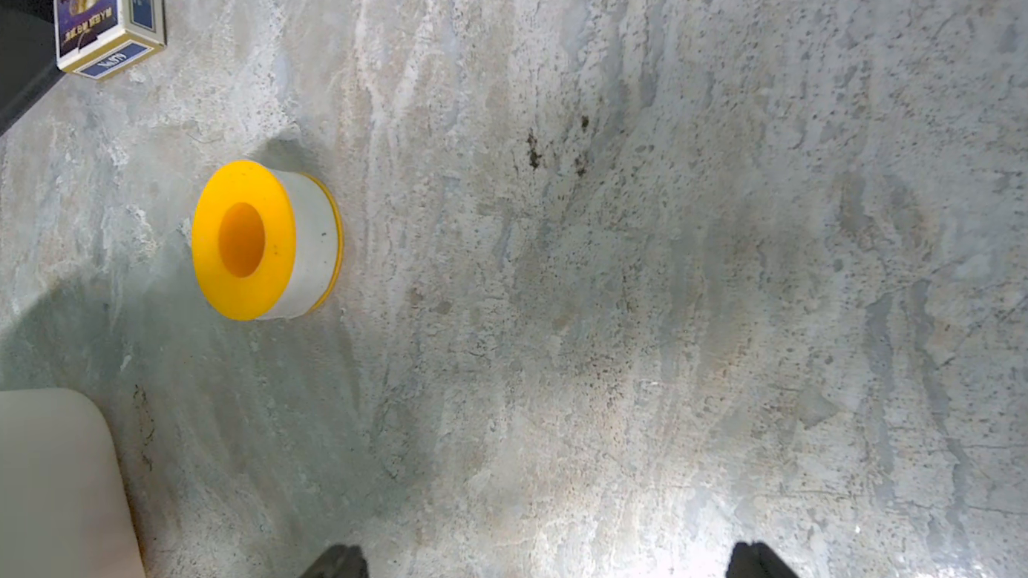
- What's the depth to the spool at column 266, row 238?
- 18.2 centimetres
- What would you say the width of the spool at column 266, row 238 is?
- 6.1 centimetres
